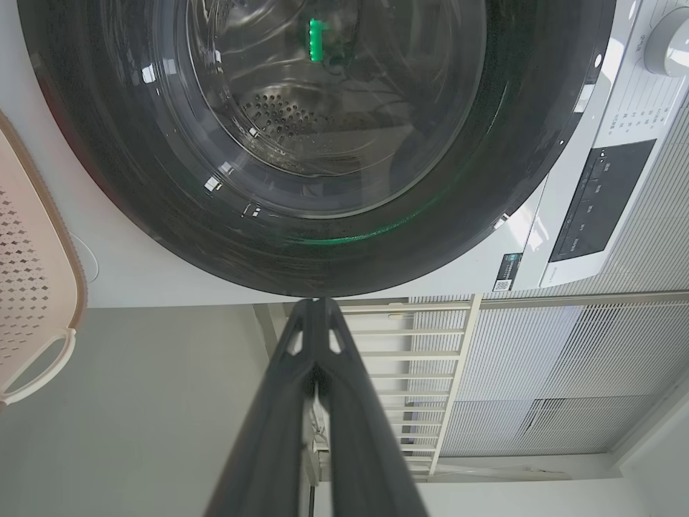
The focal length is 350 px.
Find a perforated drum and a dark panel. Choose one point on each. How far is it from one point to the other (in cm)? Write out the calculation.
Perforated drum: at (286, 115), depth ≈ 38.3 cm
Dark panel: at (601, 194), depth ≈ 40.6 cm
Difference in the image plane ≈ 38.2 cm
Depth difference = 40.6 - 38.3 = 2.3 cm
Total distance = √(difference in the image plane² + depth difference²) = √(38.2² + 2.3²) = 38.3 cm
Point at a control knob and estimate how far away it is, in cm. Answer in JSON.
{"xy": [677, 39], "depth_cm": 29.5}
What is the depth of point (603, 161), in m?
0.38
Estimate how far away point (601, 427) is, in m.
2.12
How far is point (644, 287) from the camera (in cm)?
150.5
